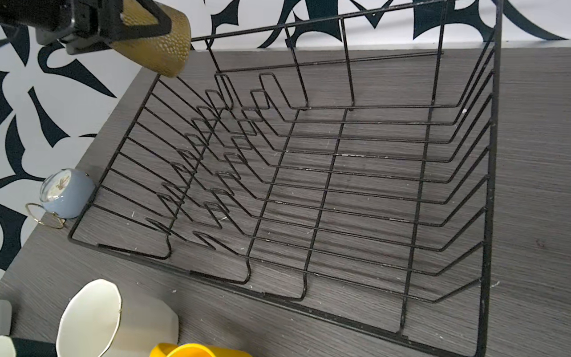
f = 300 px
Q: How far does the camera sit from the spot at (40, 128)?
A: 0.662m.
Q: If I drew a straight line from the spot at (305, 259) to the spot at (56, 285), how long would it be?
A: Estimated: 0.449m.
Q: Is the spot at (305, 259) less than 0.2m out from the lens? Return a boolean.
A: False
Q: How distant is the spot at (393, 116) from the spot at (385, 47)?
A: That's roughly 0.169m.
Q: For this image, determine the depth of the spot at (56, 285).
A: Looks like 0.504m.
